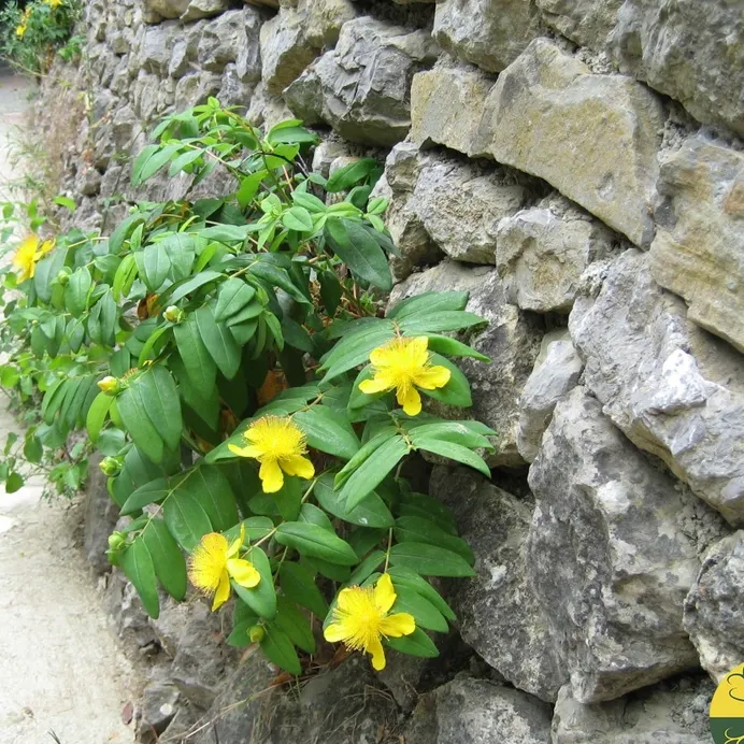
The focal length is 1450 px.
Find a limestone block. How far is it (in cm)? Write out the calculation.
Location: (610, 555)
Opposite edges: (580, 387), (633, 688)
Size in pixels = sqrt((633 - 580)^2 + (688 - 387)^2) = 306 px
Actual size ≈ 21.2 cm
Distance from the camera = focal length * actual size / size in pixels = 1450 * 21.2 / 306 = 100.5 cm
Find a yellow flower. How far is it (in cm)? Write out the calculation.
Location: (368, 619)
Opposite edges: (325, 637), (408, 613)
Size in pixels = sqrt((408 - 325)^2 + (637 - 613)^2) = 86 px
Actual size ≈ 6.5 cm
Distance from the camera = focal length * actual size / size in pixels = 1450 * 6.5 / 86 = 109.6 cm
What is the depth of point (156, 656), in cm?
168.7
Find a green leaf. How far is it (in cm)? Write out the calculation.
Location: (152, 412)
Opposite edges: (147, 370), (158, 461)
Size in pixels = sqrt((158 - 147)^2 + (461 - 370)^2) = 92 px
Actual size ≈ 7.9 cm
Distance from the camera = focal length * actual size / size in pixels = 1450 * 7.9 / 92 = 124.5 cm
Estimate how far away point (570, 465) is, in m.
1.034
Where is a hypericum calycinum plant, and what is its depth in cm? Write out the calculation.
Location: (247, 392)
Opposite edges: (136, 165), (424, 655)
Size in pixels = sqrt((424 - 136)^2 + (655 - 165)^2) = 568 px
Actual size ≈ 49.4 cm
Distance from the camera = focal length * actual size / size in pixels = 1450 * 49.4 / 568 = 126.1 cm
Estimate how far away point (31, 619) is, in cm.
177.8
